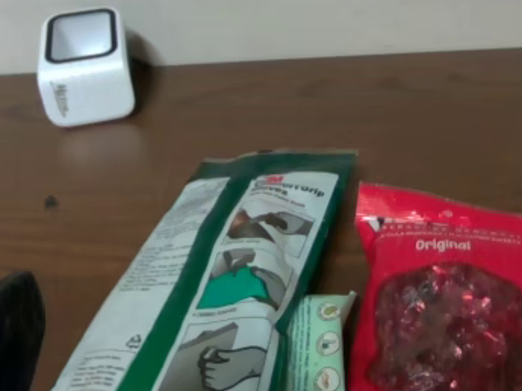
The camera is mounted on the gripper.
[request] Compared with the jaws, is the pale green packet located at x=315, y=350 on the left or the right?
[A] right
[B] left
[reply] [A] right
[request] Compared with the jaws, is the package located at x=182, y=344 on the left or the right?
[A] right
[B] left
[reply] [B] left
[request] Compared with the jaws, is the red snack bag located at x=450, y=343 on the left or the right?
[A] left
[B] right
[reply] [B] right
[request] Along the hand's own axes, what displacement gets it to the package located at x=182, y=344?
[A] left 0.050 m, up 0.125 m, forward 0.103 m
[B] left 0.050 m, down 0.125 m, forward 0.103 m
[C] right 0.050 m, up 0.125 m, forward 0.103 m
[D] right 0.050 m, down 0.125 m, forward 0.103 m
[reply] [B] left 0.050 m, down 0.125 m, forward 0.103 m
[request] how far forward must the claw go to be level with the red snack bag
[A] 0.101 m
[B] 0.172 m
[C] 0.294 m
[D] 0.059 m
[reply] [A] 0.101 m
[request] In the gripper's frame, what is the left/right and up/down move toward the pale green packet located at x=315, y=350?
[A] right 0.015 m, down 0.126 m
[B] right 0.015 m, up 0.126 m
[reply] [A] right 0.015 m, down 0.126 m
